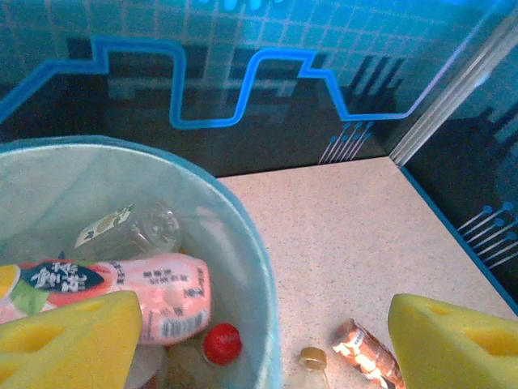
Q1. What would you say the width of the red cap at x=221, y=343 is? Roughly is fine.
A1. Best guess: 0.03 m.

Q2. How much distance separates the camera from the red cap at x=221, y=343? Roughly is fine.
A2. It's roughly 0.25 m from the lens.

